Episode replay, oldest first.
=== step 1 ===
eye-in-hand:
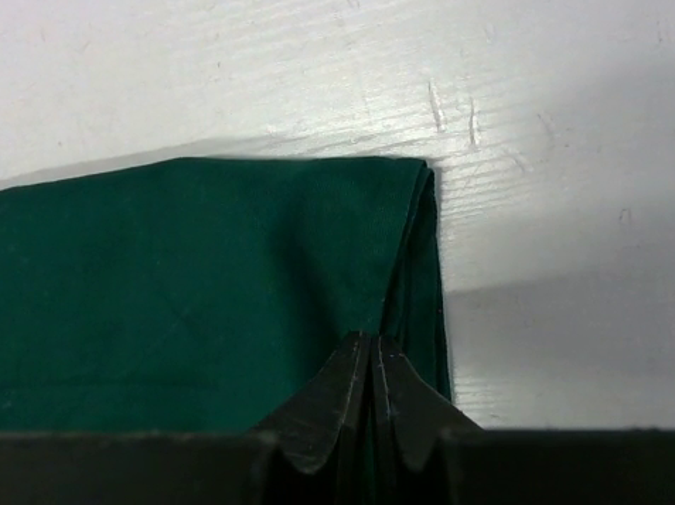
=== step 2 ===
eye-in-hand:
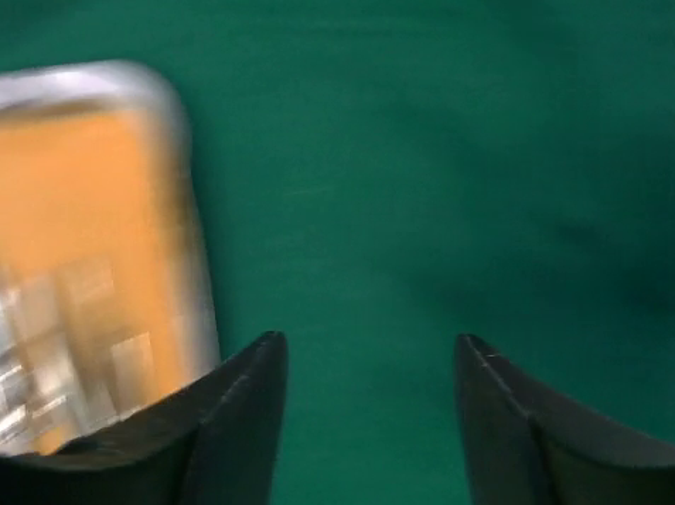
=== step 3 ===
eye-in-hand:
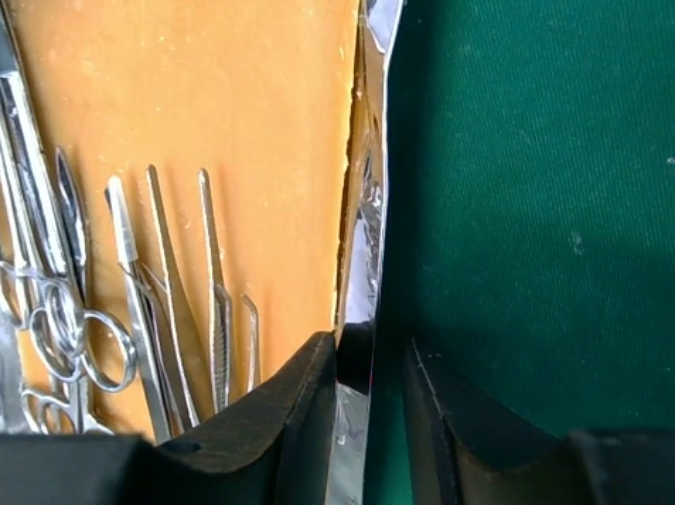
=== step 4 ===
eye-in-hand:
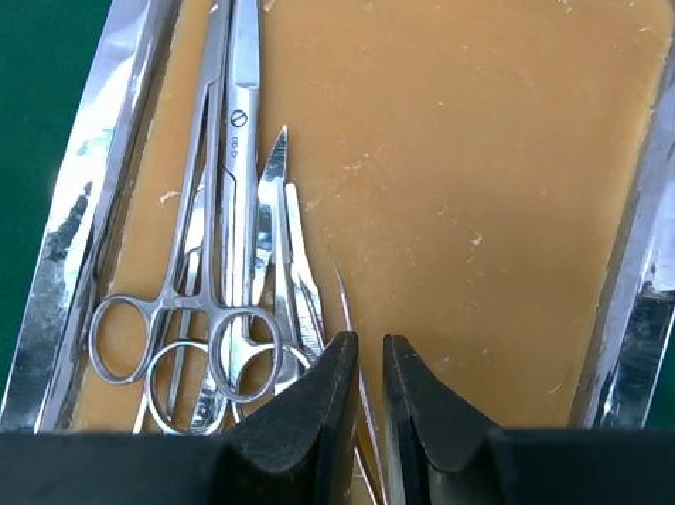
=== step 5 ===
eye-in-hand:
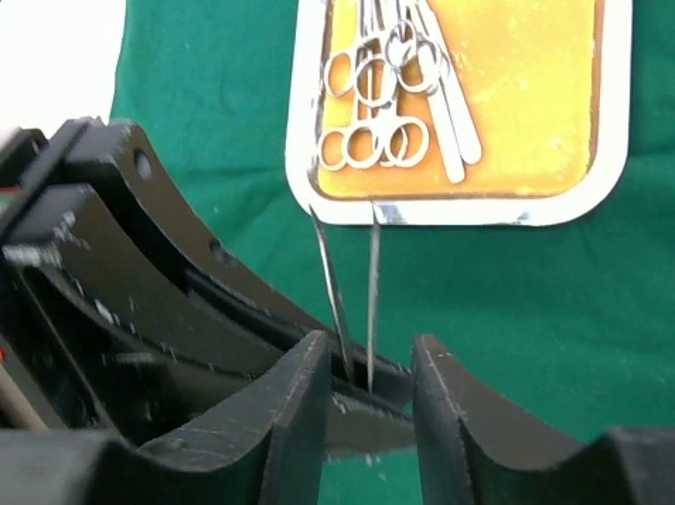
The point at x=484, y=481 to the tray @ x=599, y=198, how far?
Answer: 23 cm
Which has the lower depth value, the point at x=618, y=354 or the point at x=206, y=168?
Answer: the point at x=618, y=354
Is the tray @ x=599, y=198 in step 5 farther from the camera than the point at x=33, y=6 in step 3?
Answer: yes
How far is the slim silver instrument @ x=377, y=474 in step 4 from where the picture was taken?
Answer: 17 cm
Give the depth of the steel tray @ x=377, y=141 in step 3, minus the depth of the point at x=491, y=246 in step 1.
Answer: -4 cm
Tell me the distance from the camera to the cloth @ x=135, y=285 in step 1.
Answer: 19 cm
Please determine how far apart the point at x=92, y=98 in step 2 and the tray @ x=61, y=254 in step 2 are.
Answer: 8 cm
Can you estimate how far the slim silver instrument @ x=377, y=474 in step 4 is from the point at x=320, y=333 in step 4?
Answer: 5 cm
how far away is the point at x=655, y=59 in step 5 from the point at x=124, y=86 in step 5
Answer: 37 cm
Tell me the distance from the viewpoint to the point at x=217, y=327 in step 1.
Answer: 18 cm
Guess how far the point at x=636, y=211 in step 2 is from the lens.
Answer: 19 cm
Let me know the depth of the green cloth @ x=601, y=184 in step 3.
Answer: 11 cm
